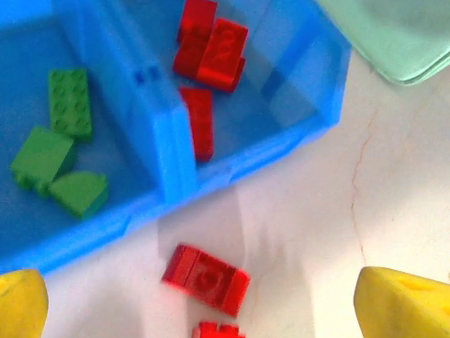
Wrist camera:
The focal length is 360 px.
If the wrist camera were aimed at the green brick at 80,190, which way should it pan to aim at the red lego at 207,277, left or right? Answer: right
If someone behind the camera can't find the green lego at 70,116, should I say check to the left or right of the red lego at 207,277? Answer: left
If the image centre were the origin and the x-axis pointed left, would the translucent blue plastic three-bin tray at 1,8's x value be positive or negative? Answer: positive
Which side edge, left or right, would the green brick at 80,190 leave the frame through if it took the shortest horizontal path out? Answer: left
